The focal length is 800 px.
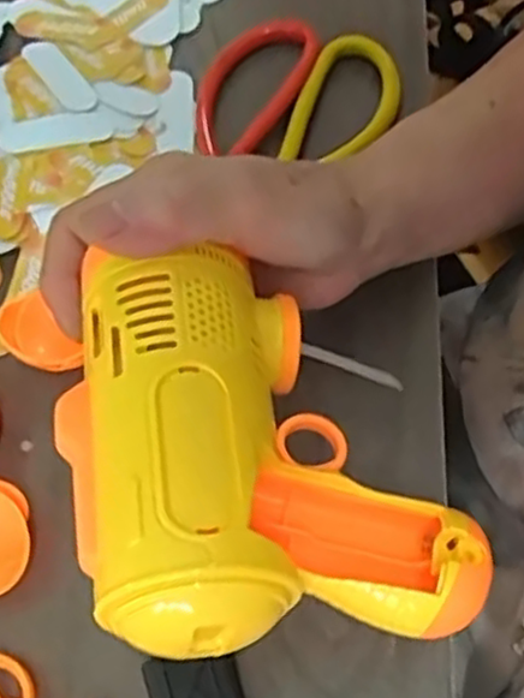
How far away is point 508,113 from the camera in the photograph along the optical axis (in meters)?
0.33

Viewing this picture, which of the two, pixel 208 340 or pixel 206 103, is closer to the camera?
pixel 208 340

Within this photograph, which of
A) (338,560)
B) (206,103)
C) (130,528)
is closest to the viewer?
(130,528)

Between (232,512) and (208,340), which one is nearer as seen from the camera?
(232,512)

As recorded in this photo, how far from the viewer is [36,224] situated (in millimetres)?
386

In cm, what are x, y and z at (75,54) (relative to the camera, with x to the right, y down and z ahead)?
(-8.8, -13.8, 43.1)

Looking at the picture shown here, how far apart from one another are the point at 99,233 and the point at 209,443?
0.238 ft

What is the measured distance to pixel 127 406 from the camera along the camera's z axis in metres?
0.24

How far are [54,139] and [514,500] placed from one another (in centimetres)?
26.4

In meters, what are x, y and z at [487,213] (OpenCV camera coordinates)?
(0.094, -0.055, 0.339)

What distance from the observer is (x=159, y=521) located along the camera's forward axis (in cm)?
21.5

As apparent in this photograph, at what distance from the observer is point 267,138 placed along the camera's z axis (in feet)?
1.28

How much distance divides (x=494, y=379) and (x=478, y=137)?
0.314ft

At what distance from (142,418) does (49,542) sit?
0.12 meters

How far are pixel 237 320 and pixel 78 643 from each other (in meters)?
0.14

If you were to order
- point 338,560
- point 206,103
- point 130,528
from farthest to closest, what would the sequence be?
point 206,103, point 338,560, point 130,528

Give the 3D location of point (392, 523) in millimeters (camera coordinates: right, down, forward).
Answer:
(44, 59, 265)

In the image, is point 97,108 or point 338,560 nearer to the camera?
point 338,560

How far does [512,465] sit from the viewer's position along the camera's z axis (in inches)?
11.17

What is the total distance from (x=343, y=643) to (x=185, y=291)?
0.457 ft

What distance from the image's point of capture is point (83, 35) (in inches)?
17.20

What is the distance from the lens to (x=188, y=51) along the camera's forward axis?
42.7 cm

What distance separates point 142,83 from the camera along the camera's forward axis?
420mm
